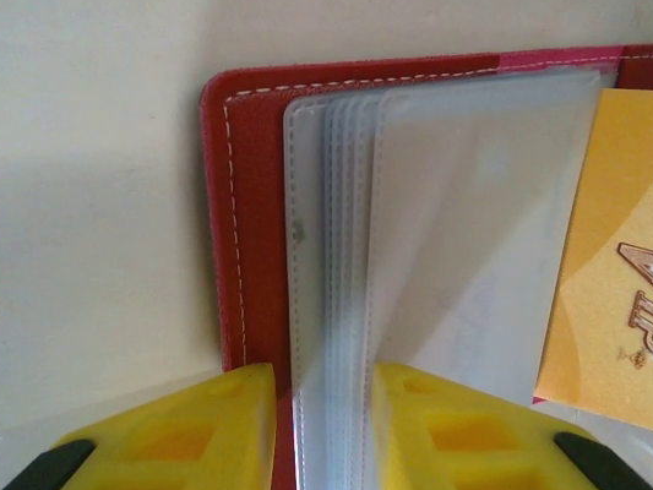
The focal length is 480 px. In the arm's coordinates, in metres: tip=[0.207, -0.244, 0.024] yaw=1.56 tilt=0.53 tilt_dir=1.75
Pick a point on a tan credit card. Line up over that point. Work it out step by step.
Tan credit card: at (626, 342)
Going straight down, the gripper lands at: (323, 386)
Offset right in the image ~ 0.076 m
Offset up in the image ~ -0.007 m, ignoring height (the point only appears above the landing spot because of the viewpoint)
Image right, in the arm's axes = (cos(yaw), sin(yaw)) = (cos(1.56), sin(1.56)) = (0.011, 1.000)
Image up, in the arm's axes = (-sin(yaw), cos(yaw)) = (-1.000, 0.011)
Move = offset right * image right + offset up * image up = 0.076 * (0.011, 1.000) + (-0.007) * (-1.000, 0.011) = (0.008, 0.076) m
Target = tip + move = (0.207, -0.244) + (0.008, 0.076) = (0.215, -0.168) m
Length of the move = sqrt(0.008**2 + 0.076**2) = 0.076 m
Lined up before the move (within 0.02 m)? 0.076 >= 0.02, so no
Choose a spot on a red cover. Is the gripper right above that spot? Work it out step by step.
Red cover: at (245, 101)
Going straight down, the gripper lands at: (323, 386)
Offset right in the image ~ -0.011 m
Offset up in the image ~ 0.056 m
Image right, in the arm's axes = (cos(yaw), sin(yaw)) = (cos(1.56), sin(1.56)) = (0.011, 1.000)
Image up, in the arm's axes = (-sin(yaw), cos(yaw)) = (-1.000, 0.011)
Move = offset right * image right + offset up * image up = -0.011 * (0.011, 1.000) + 0.056 * (-1.000, 0.011) = (-0.056, -0.010) m
Target = tip + move = (0.207, -0.244) + (-0.056, -0.010) = (0.151, -0.254) m
Length of the move = sqrt((-0.056)**2 + (-0.010)**2) = 0.057 m
Lined up (within 0.02 m)? 0.057 >= 0.02, so no
